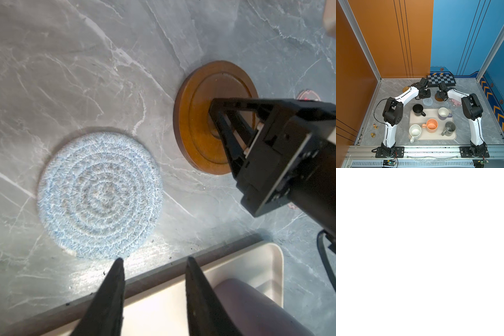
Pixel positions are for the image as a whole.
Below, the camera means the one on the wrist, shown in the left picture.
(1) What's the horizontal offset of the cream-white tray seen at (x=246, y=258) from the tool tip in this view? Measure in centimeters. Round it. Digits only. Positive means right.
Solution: 12
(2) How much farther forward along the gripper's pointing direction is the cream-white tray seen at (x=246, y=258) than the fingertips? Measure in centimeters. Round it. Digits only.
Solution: 11
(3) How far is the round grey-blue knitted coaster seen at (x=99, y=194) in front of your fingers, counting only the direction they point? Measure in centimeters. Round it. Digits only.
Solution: 8
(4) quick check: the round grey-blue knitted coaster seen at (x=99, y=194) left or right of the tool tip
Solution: left
